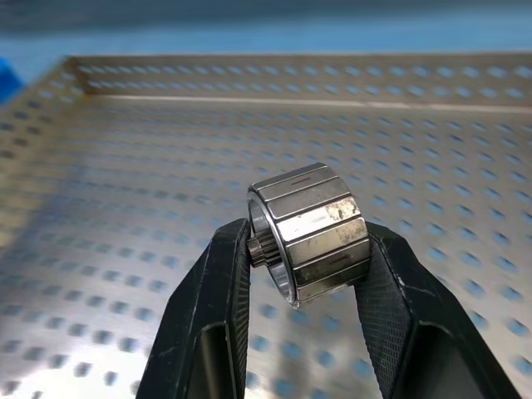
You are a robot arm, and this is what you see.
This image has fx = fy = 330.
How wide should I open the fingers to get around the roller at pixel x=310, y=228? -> 3.1 centimetres
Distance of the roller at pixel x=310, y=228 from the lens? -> 8.0 centimetres
